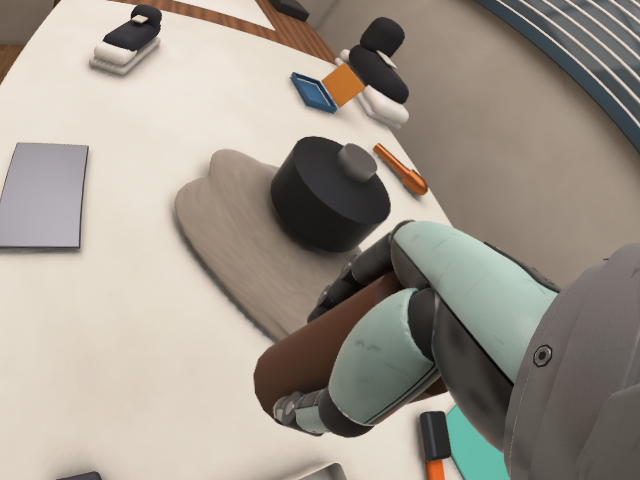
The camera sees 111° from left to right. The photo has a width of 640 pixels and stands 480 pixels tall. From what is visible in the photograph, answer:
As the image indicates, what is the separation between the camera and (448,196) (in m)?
1.396

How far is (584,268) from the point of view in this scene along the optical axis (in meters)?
0.926

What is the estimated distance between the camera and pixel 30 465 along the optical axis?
169 millimetres

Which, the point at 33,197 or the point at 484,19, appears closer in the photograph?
the point at 33,197

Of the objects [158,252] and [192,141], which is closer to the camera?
[158,252]

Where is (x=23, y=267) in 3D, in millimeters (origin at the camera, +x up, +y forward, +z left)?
(-31, 266, 333)

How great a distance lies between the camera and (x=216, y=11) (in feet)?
3.187

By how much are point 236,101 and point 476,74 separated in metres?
1.135

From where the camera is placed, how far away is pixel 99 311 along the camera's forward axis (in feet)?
0.986

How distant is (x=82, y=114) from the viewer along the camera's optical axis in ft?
1.389

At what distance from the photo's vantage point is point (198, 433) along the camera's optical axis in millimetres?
287

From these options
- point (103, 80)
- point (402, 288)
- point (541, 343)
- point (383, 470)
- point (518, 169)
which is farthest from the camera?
point (518, 169)

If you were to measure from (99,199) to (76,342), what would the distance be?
195mm

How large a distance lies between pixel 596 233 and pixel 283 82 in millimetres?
1163

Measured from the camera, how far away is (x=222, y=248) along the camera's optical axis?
0.414 meters

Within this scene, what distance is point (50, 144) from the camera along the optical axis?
35.3cm

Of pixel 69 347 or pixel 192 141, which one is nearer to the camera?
pixel 69 347

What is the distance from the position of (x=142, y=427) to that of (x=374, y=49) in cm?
129.2

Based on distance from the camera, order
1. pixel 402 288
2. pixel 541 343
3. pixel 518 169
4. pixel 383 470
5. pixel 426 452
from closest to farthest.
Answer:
1. pixel 541 343
2. pixel 402 288
3. pixel 383 470
4. pixel 426 452
5. pixel 518 169

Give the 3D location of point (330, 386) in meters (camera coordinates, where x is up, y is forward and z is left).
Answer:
(-0.049, 0.103, -0.003)

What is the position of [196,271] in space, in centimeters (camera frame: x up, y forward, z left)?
(-4.0, 40.1, 15.7)

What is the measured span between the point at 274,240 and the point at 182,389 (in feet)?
0.752

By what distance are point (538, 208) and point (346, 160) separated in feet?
3.369
